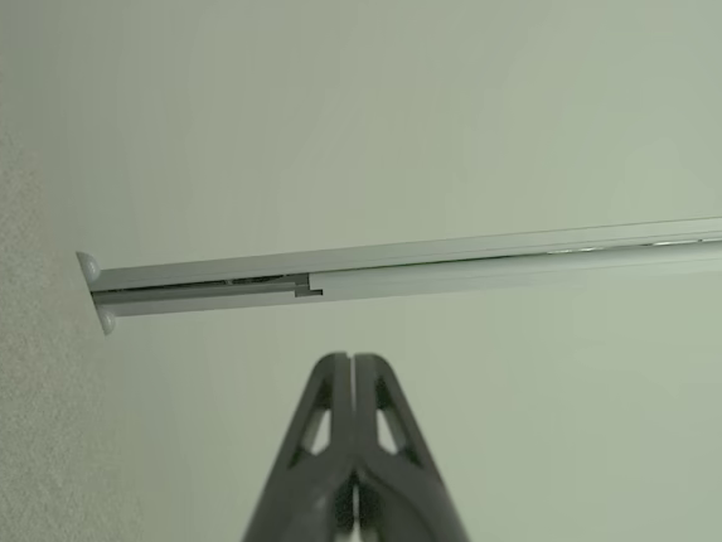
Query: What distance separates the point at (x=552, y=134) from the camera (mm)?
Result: Its depth is about 720 mm.
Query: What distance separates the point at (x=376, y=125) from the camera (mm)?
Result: Its depth is about 701 mm.
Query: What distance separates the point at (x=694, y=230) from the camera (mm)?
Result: Its depth is about 775 mm.
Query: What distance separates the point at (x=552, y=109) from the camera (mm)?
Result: Its depth is about 708 mm.
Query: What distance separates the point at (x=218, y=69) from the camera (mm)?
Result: Its depth is about 663 mm.
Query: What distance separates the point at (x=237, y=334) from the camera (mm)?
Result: Its depth is about 802 mm.
